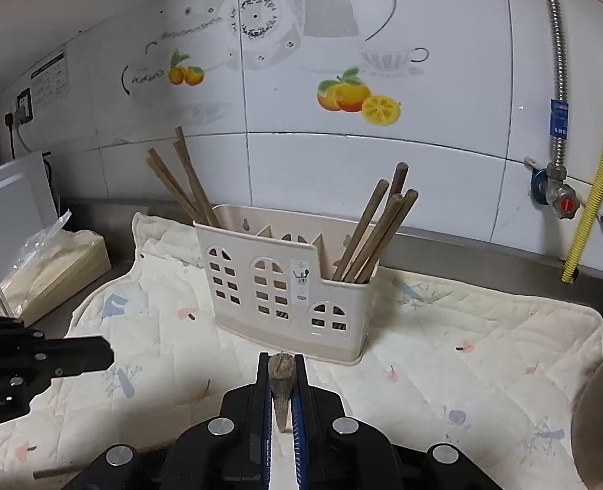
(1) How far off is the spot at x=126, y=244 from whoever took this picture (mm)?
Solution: about 559 millimeters
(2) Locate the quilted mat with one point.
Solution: x=462, y=355
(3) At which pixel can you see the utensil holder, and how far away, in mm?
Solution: x=286, y=289, 322 millimeters
